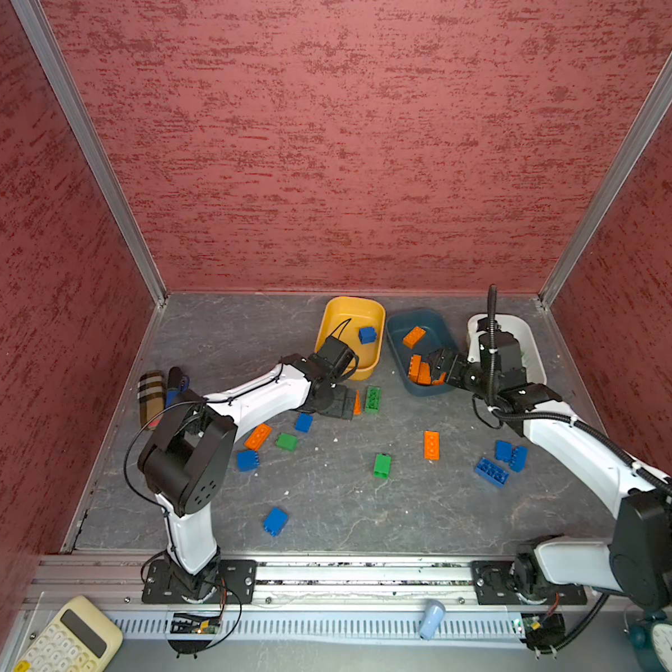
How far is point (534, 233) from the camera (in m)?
1.107
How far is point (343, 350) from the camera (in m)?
0.752
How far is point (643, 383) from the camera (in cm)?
89.7
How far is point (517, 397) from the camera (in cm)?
62.2
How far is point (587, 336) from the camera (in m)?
1.088
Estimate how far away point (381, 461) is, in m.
0.880
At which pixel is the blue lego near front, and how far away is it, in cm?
(275, 519), 83.3 cm
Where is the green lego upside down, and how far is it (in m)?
(374, 393), 1.003 m
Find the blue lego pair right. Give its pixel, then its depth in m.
(516, 457), 0.897 m
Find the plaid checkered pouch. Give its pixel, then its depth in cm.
(151, 387), 99.1 cm
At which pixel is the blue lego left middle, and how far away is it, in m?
(247, 460), 0.889 m
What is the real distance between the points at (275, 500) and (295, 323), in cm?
49.6
